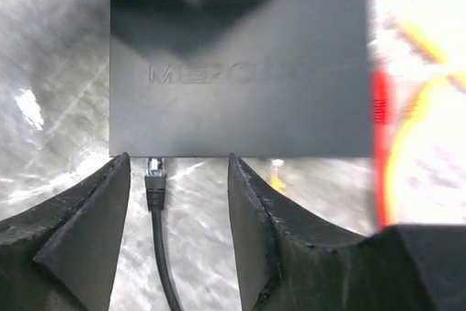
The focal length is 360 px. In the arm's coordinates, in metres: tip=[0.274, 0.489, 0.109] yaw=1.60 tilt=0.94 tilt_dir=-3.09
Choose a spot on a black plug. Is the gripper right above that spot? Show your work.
Black plug: pixel (155, 173)
Spot straight below the gripper: (184, 158)
Offset right in the image ≈ -0.018 m
Offset up in the image ≈ -0.010 m
Image right, in the arm's axes = (cos(yaw), sin(yaw)) = (cos(1.60), sin(1.60)) = (-0.029, 1.000)
Image up, in the arm's axes = (-sin(yaw), cos(yaw)) = (-1.000, -0.029)
Move = offset right × image right + offset up × image up = -0.018 × (-0.029, 1.000) + (-0.010) × (-1.000, -0.029) = (0.011, -0.018) m
Target = tip + move = (0.274, 0.489) + (0.011, -0.018) = (0.285, 0.471) m
Distance to move = √(0.011² + (-0.018)²) = 0.021 m
Lined up (within 0.02 m)? 0.021 ≥ 0.02, so no
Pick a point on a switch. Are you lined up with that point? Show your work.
Switch: pixel (238, 76)
Spot straight below the gripper: (184, 158)
Offset right in the image ≈ 0.031 m
Offset up in the image ≈ 0.048 m
Image right, in the arm's axes = (cos(yaw), sin(yaw)) = (cos(1.60), sin(1.60)) = (-0.029, 1.000)
Image up, in the arm's axes = (-sin(yaw), cos(yaw)) = (-1.000, -0.029)
Move = offset right × image right + offset up × image up = 0.031 × (-0.029, 1.000) + 0.048 × (-1.000, -0.029) = (-0.049, 0.030) m
Target = tip + move = (0.274, 0.489) + (-0.049, 0.030) = (0.225, 0.519) m
Distance to move = √((-0.049)² + 0.030²) = 0.057 m
Lined up (within 0.02 m)? 0.057 ≥ 0.02, so no
